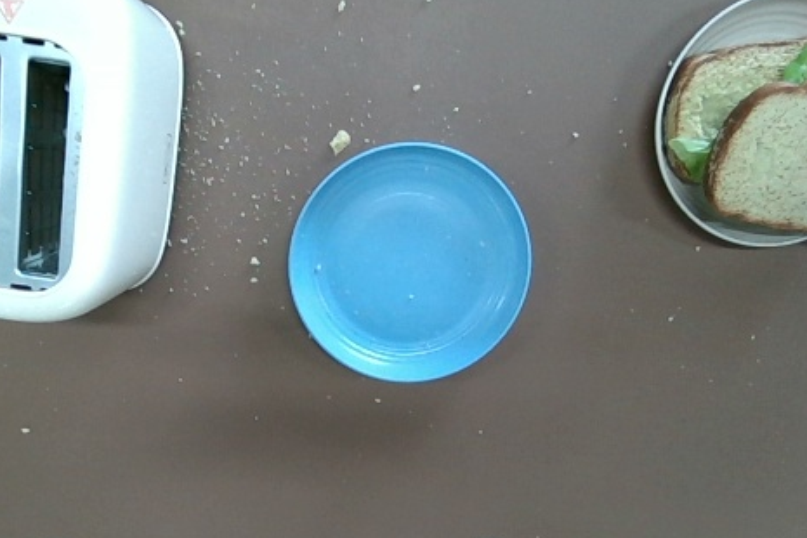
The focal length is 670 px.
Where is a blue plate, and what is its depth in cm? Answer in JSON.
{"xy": [410, 250], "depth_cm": 56.5}
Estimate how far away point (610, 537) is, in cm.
62.6
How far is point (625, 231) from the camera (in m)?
0.566
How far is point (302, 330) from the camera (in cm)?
58.5
